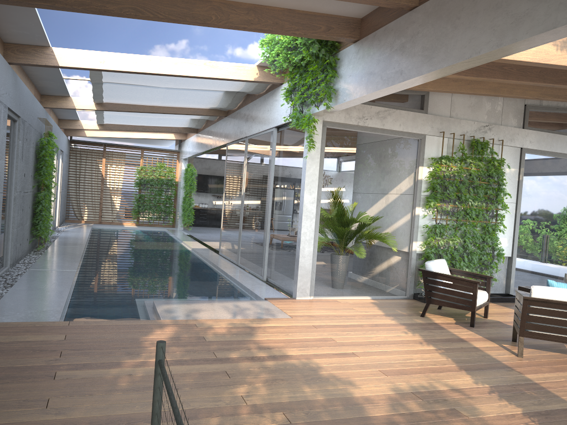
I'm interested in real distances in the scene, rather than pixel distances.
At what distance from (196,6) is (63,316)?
149 inches

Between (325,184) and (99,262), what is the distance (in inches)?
207

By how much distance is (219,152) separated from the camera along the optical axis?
21272 mm

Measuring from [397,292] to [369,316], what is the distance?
156cm

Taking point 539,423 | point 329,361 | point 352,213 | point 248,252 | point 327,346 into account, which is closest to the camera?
point 539,423

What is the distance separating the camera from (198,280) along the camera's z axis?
8688 millimetres

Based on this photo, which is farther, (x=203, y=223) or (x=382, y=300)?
(x=203, y=223)

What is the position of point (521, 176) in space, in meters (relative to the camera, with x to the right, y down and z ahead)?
(4.15, -0.63, 8.56)

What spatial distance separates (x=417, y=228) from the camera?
7.88 meters

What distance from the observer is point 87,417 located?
3.07 metres

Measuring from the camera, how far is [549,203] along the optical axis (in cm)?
885

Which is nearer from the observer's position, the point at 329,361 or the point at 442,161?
the point at 329,361

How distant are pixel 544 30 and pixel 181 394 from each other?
3565mm

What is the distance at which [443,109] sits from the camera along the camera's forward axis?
7.96 meters

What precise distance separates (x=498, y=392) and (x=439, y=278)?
2.57 meters

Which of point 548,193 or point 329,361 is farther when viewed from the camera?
point 548,193

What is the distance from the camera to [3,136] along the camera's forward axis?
6.74 m

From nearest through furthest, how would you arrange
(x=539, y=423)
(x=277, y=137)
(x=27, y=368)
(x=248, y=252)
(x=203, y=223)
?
(x=539, y=423) → (x=27, y=368) → (x=277, y=137) → (x=248, y=252) → (x=203, y=223)

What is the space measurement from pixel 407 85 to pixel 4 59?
5.26 m

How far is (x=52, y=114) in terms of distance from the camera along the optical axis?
43.6ft

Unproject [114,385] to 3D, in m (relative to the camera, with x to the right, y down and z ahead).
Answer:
(-1.24, 1.27, 3.60)

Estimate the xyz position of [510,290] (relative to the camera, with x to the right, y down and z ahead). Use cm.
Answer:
(397, 137, 860)

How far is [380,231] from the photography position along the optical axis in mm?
7697
